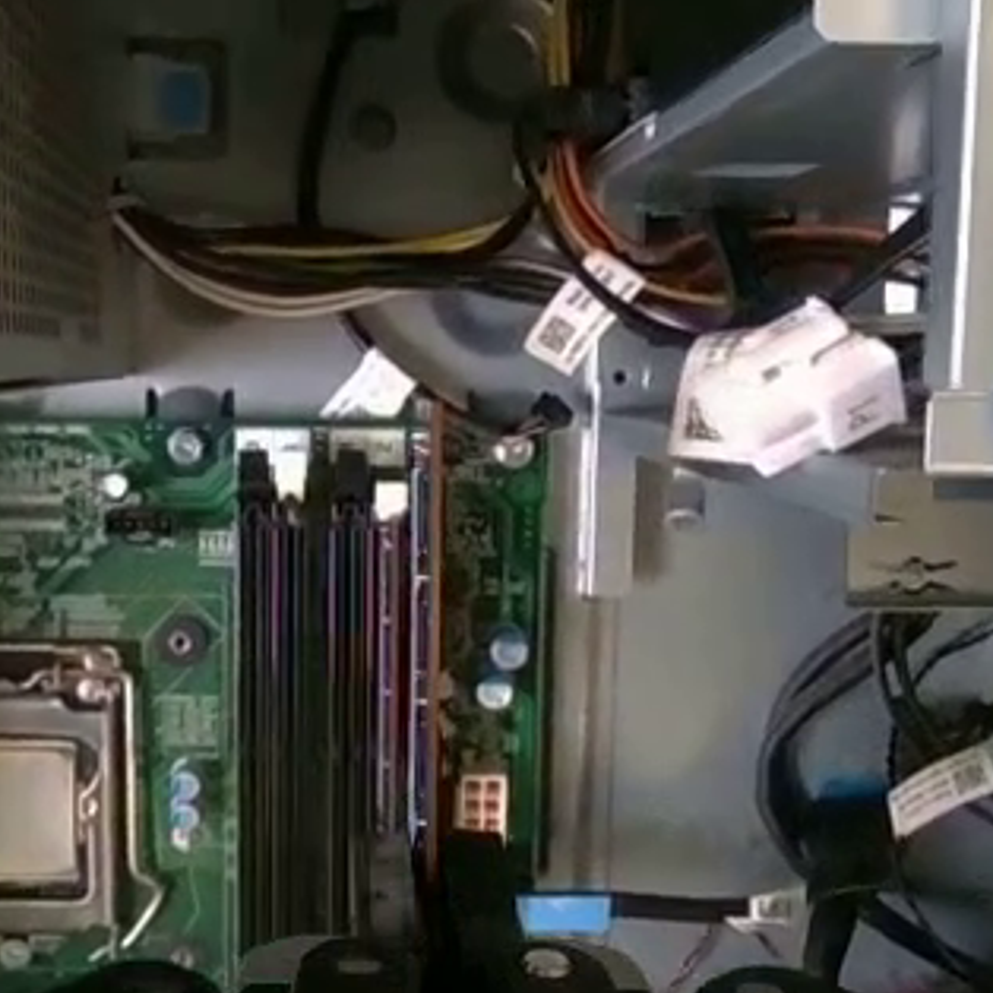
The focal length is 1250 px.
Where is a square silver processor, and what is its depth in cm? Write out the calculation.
Pixel: (4, 820)
Edge pixels: (7, 741), (7, 887)
Size in the image = 887 - 741 = 146 px
Real size: about 3.4 cm
Distance from the camera = focal length * real size / size in the image = 1250 * 3.4 / 146 = 29.1 cm
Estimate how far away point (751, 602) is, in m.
0.298
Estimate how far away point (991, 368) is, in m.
0.127
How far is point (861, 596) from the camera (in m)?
0.238
